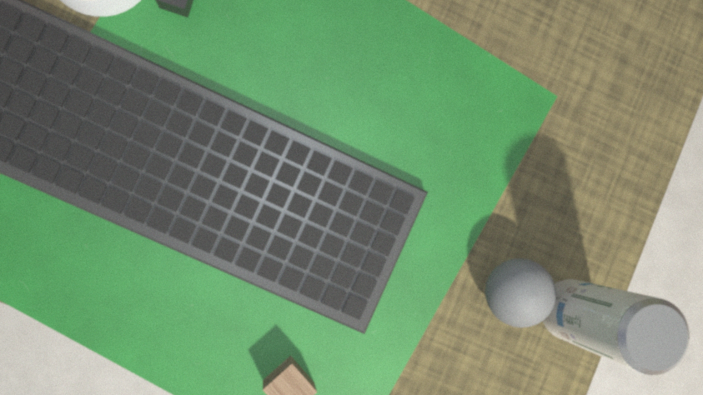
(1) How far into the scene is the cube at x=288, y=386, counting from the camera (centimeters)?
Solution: ~52 cm
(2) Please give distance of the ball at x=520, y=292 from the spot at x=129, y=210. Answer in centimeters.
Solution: ~31 cm
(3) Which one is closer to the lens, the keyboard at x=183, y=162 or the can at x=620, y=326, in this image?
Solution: the can
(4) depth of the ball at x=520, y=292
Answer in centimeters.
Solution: ~52 cm
